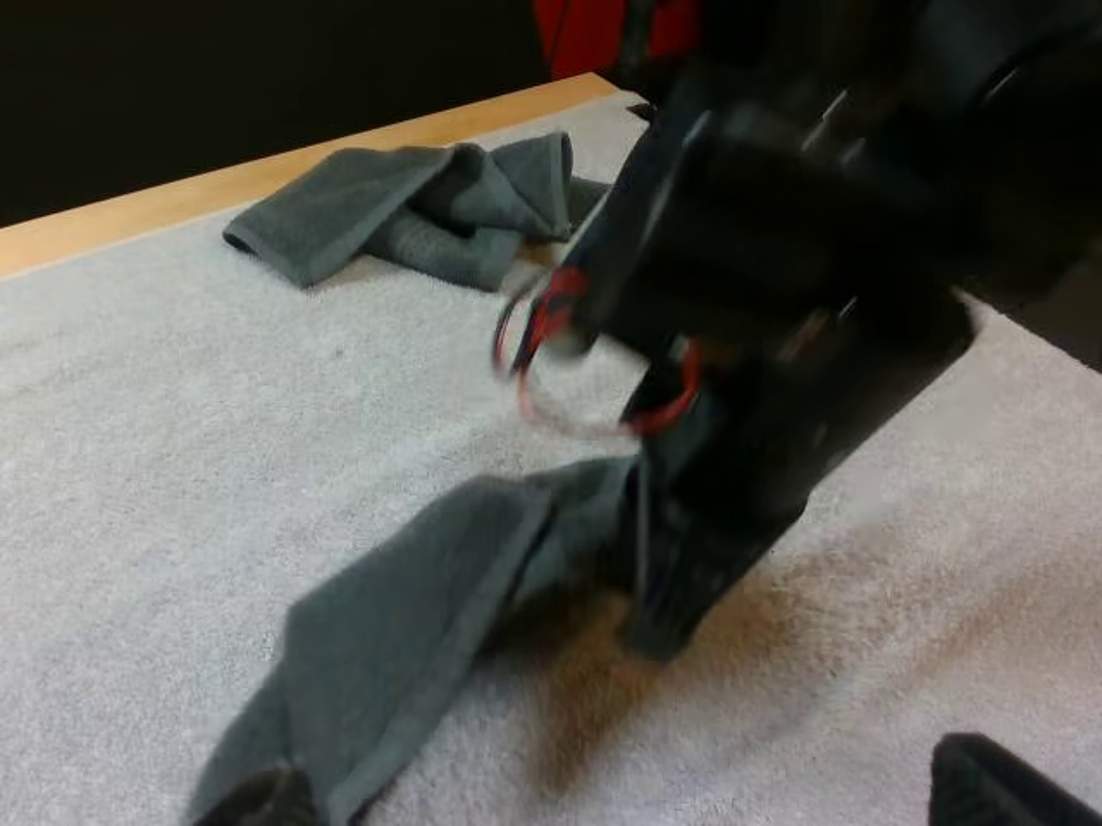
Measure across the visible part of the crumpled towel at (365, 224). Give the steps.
Physical size: about 21.1 cm
Edge pixels: (222, 236), (569, 208)
Size in the image = sqrt((569 - 222)^2 + (236 - 208)^2) = 348 px
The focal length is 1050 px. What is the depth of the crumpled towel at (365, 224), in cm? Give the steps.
Distance = focal length * physical size / size in the image = 1050 * 21.1 / 348 = 63.7 cm
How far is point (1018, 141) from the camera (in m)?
0.253
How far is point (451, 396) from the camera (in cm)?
56.7
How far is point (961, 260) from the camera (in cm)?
27.4
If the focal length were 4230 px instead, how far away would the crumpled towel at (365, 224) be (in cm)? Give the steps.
Distance = focal length * physical size / size in the image = 4230 * 21.1 / 348 = 256.5 cm
